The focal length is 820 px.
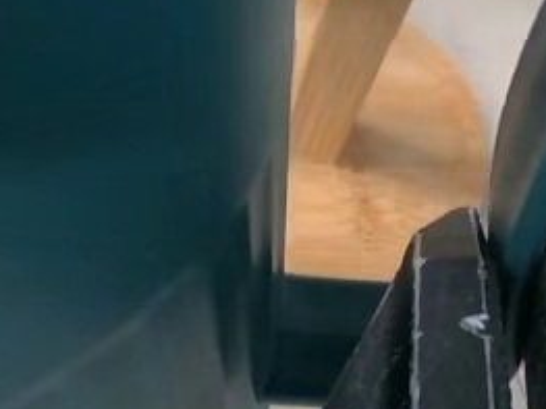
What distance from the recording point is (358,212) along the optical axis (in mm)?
254

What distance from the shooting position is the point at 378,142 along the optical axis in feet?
0.857

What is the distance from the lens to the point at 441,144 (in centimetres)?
26.4

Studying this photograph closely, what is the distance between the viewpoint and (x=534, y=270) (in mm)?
78

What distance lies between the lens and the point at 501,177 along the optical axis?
8.0 centimetres
